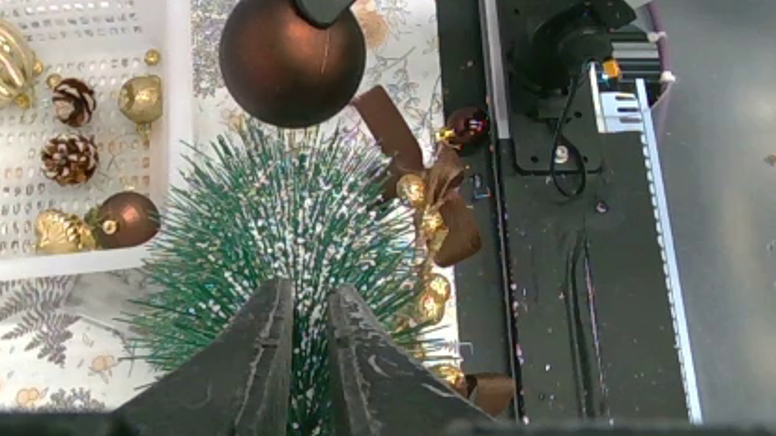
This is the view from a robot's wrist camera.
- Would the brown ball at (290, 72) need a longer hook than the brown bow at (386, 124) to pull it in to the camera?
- no
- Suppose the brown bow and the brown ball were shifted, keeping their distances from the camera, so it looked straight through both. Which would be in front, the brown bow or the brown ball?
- the brown ball
